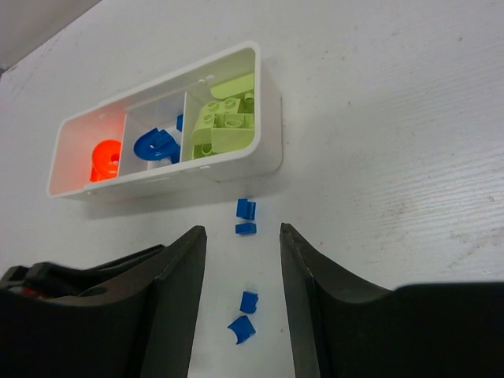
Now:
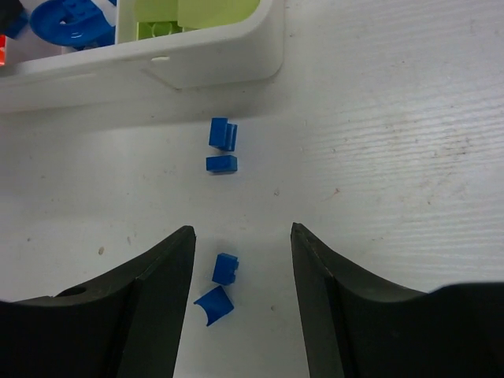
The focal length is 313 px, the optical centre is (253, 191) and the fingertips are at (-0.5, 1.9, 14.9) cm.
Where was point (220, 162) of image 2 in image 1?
[244, 227]
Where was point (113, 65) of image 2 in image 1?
[178, 173]
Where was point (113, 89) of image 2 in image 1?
[178, 184]
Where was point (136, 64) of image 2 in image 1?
[191, 170]
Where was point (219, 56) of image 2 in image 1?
[237, 164]
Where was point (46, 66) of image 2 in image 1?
[141, 177]
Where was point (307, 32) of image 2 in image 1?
[297, 140]
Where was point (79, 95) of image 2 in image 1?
[160, 188]
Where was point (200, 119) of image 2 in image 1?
[232, 199]
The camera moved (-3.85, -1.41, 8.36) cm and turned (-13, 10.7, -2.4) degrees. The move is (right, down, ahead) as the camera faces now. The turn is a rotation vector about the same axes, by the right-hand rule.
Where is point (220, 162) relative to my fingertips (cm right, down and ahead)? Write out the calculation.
Match in image 1: (244, 227)
Lens distortion: small
With the camera's turn undone = (244, 227) rotated by (13, -10.7, 2.4) degrees = (184, 154)
Parallax in x = 184 - 220 = -36 px
Pixels from centre = 184 - 253 = -69 px
Depth = (focal length * move right - pixels from centre * move ahead) / parallax = (313 * (-3.85) - (-69) * 8.36) / (-36) = (-1205.05 - (-576.84)) / (-36) = -628.21 / (-36) = 17.5 cm
Right of the camera = (x - centre x) * depth / focal length = (220 - 253) * 17.5 / 313 = -1.8 cm
Down from the camera = (y - centre y) * depth / focal length = (162 - 191) * 17.5 / 313 = -1.6 cm
Offset = (right, down, depth) - fingertips = (-1.8, -1.6, 17.5) - (-0.5, 1.9, 14.9) = (-1.3, -3.5, 2.6) cm
If I closed now, would that point be between the fingertips? no
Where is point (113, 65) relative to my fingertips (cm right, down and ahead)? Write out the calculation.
Match in image 1: (178, 173)
Lens distortion: small
With the camera's turn undone = (178, 173) rotated by (13, -10.7, 2.4) degrees = (110, 91)
Parallax in y = 91 - 65 = 26 px
Pixels from centre = 91 - 191 = -100 px
Depth = (focal length * move down - pixels from centre * move ahead) / parallax = (313 * (-1.41) - (-100) * 8.36) / 26 = (-441.33 - (-836)) / 26 = 394.67 / 26 = 15.2 cm
Right of the camera = (x - centre x) * depth / focal length = (113 - 253) * 15.2 / 313 = -6.8 cm
Down from the camera = (y - centre y) * depth / focal length = (65 - 191) * 15.2 / 313 = -6.1 cm
Offset = (right, down, depth) - fingertips = (-6.8, -6.1, 15.2) - (-0.5, 1.9, 14.9) = (-6.3, -8.0, 0.3) cm
If I closed now, would that point be between the fingertips? no
